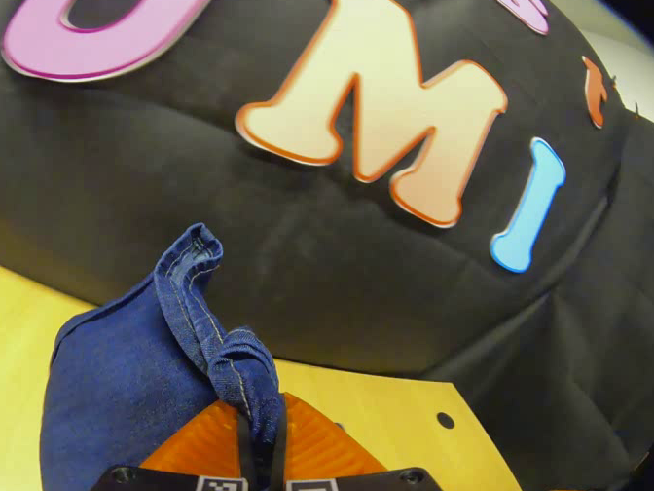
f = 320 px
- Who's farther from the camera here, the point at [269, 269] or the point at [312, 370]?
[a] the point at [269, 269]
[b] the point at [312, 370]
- b
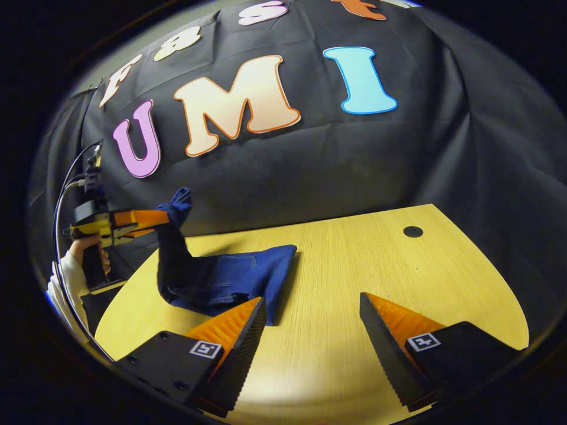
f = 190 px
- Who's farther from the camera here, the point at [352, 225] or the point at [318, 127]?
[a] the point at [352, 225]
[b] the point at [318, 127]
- a
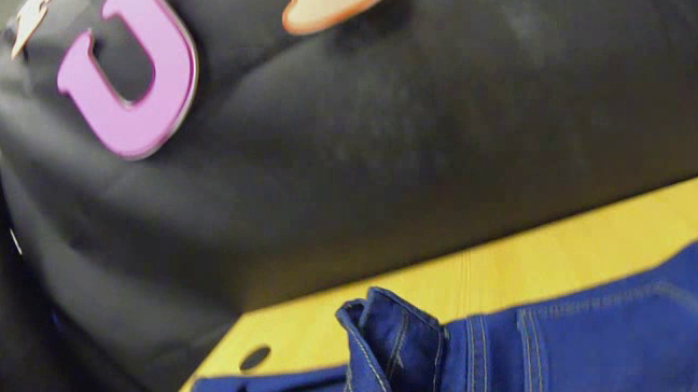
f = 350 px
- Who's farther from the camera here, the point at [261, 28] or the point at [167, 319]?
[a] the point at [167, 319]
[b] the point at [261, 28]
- a
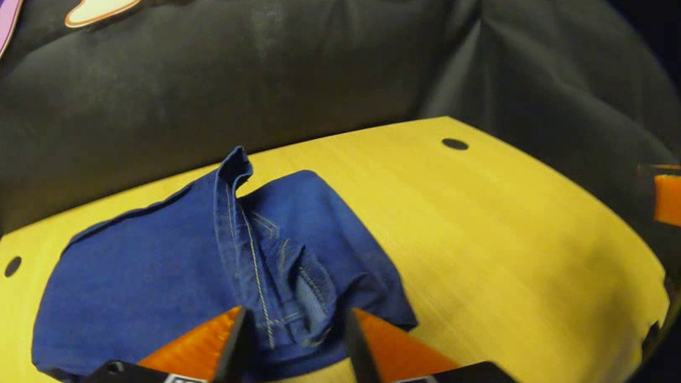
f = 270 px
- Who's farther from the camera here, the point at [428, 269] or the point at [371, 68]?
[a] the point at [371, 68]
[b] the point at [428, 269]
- a
